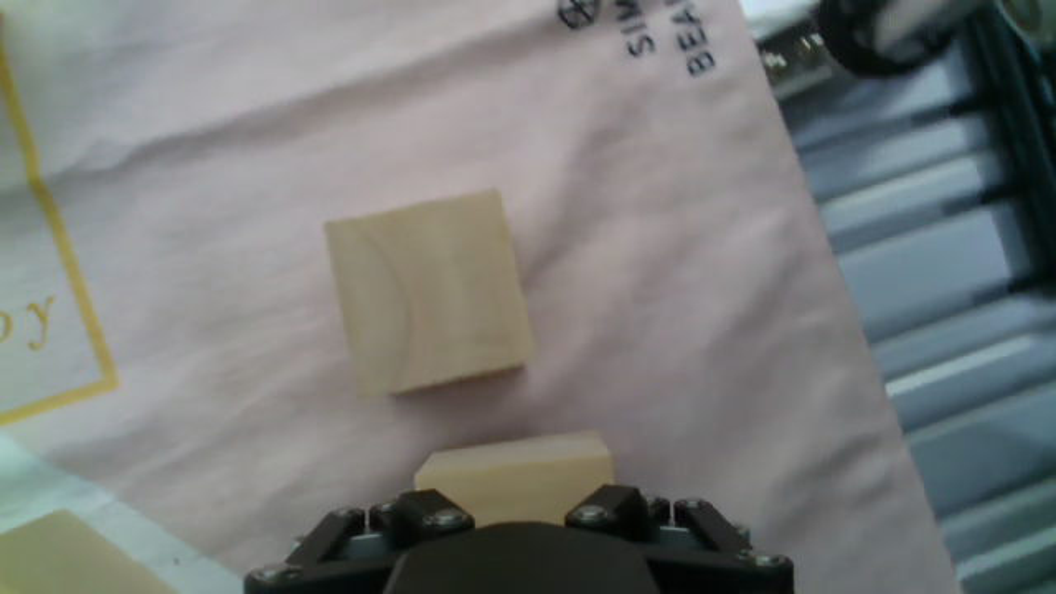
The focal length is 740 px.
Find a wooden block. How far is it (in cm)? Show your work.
Location: (438, 330)
Edge pixels: (343, 311), (517, 276)
Apparent size = sqrt((517 - 343)^2 + (311 - 276)^2) = 177 px
Real size ≈ 5.8 cm
Distance from the camera = focal length * real size / apparent size = 740 * 5.8 / 177 = 24.2 cm
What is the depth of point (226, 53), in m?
0.303
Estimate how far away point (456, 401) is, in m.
0.300
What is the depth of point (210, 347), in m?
0.295
